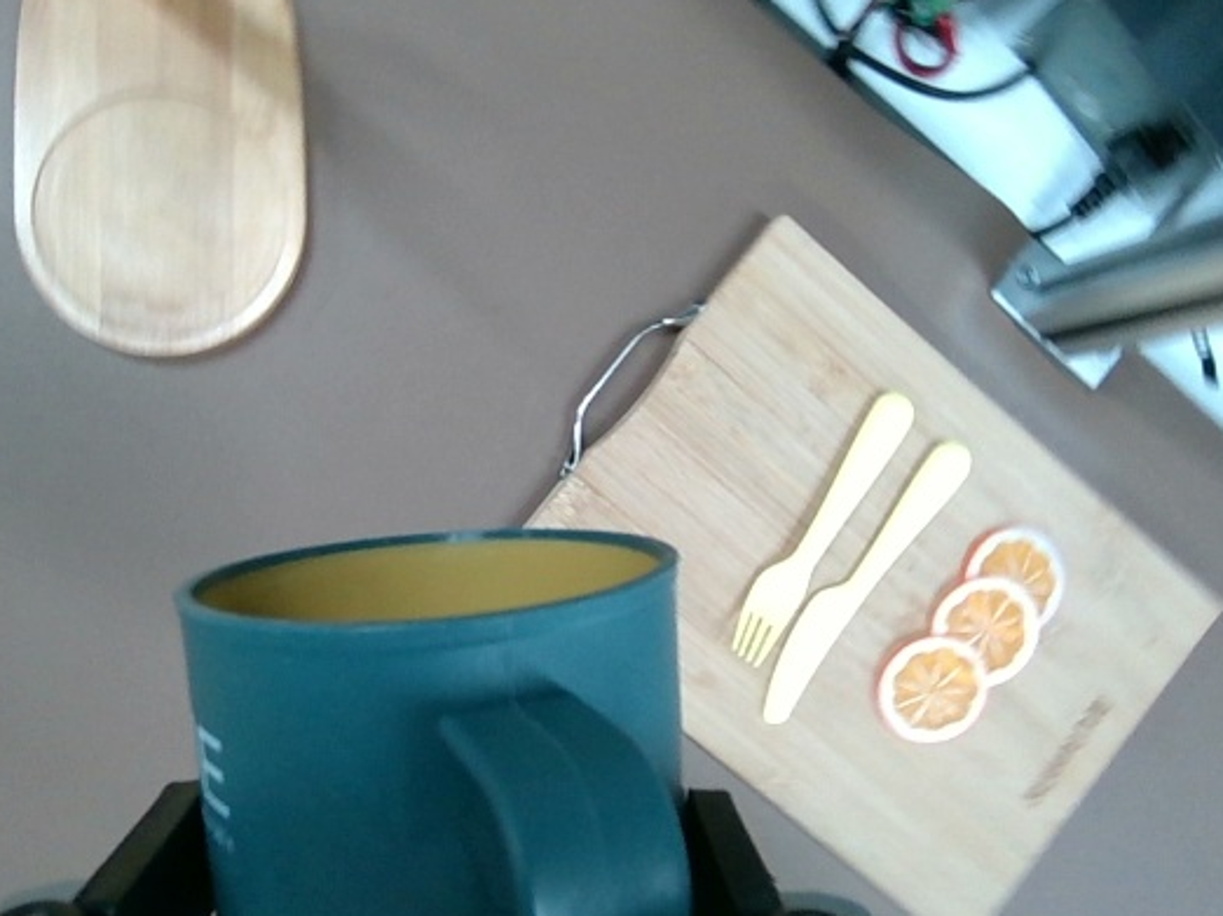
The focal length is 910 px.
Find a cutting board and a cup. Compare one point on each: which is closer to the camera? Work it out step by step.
Cutting board: at (715, 467), depth ≈ 46.1 cm
Cup: at (439, 718), depth ≈ 10.2 cm
Comparison: 10.2 < 46.1
Answer: cup
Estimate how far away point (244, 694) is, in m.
0.108
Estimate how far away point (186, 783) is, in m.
0.153
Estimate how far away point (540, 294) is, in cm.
46.8
